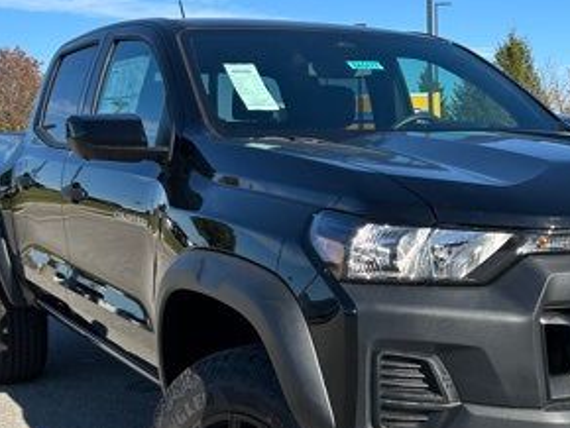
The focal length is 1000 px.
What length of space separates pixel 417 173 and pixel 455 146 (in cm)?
53

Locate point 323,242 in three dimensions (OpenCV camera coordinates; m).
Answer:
(0.10, 0.07, 2.47)

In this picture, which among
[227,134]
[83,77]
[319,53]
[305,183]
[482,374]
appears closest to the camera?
[482,374]

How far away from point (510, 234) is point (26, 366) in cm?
425

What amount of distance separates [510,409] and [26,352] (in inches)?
165

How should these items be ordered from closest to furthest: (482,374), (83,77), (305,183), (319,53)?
(482,374)
(305,183)
(319,53)
(83,77)

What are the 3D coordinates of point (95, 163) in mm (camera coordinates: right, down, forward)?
(-764, -198, 4177)

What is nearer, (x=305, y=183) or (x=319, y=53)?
(x=305, y=183)

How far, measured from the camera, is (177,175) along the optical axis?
11.0 feet

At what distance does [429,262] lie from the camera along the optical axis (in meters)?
2.31

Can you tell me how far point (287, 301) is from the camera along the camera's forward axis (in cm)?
252

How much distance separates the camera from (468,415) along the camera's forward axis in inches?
87.3

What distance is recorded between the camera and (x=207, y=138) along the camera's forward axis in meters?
3.30

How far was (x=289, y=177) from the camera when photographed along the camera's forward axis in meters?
2.76

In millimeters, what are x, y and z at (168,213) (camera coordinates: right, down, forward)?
(-380, 0, 3336)

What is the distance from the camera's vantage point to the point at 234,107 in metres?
3.56

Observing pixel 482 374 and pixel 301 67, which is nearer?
pixel 482 374

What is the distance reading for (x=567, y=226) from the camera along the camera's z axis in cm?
230

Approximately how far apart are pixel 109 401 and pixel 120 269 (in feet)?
6.63

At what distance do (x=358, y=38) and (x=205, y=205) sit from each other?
148 cm

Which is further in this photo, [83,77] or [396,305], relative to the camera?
[83,77]

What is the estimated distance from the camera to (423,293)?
7.49 ft

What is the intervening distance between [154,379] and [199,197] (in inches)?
32.6
